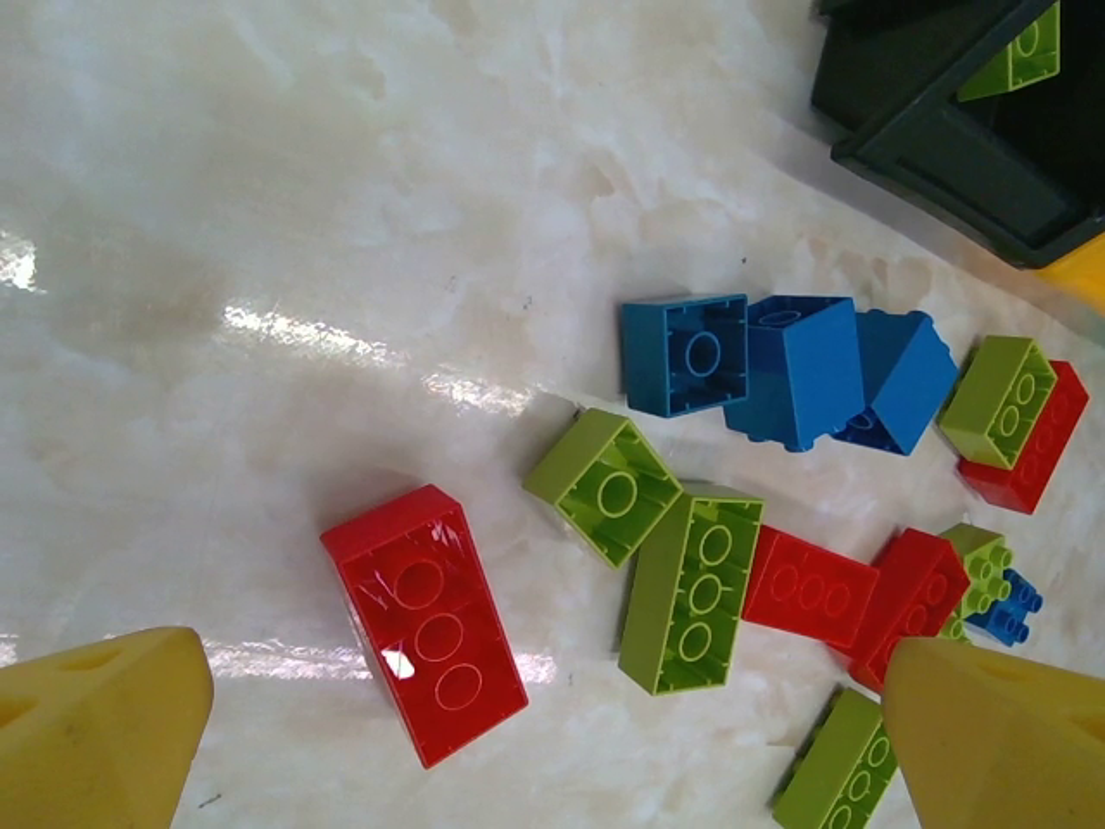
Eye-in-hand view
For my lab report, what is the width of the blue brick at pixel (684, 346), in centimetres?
Around 3.6 cm.

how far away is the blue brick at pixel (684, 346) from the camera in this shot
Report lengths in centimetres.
Around 19.3 cm.

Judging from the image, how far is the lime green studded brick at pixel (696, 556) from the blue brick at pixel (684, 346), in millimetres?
Around 66 mm.

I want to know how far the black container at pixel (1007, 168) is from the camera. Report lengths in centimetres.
Around 21.6 cm.

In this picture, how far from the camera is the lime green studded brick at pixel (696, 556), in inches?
Around 8.3 in.

